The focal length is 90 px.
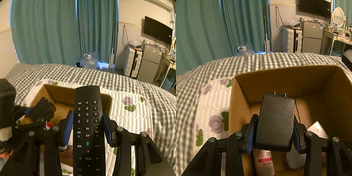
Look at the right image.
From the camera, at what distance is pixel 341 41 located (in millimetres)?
1141

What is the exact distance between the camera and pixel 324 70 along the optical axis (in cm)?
16.1

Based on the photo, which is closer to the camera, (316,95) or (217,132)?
(217,132)

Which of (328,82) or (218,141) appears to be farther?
(328,82)

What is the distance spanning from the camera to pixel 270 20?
1.480 m

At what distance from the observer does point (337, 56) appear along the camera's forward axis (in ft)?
4.553

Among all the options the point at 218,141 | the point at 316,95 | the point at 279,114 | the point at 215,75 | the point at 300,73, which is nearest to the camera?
the point at 218,141

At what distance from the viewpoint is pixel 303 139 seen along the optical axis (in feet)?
0.219

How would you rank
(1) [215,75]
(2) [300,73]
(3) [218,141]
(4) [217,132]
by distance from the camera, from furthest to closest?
1. (1) [215,75]
2. (4) [217,132]
3. (2) [300,73]
4. (3) [218,141]

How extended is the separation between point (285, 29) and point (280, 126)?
1.668 metres

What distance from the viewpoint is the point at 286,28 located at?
1350mm

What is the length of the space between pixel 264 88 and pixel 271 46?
6.392 ft

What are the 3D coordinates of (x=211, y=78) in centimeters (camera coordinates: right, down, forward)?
(-19.5, -3.8, 30.1)

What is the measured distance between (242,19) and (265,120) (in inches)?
81.19

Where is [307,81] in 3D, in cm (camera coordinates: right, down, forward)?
(9.3, -1.5, 18.5)

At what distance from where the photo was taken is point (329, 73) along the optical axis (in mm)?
168

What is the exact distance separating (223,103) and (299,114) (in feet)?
0.677

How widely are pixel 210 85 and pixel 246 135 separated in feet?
0.861

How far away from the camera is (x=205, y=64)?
0.396 meters

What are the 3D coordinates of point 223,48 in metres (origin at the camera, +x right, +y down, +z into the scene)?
(-0.783, -0.746, 1.519)

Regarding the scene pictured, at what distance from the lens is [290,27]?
1304 millimetres

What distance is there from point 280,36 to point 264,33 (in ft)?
1.142

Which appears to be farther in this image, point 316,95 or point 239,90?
point 316,95
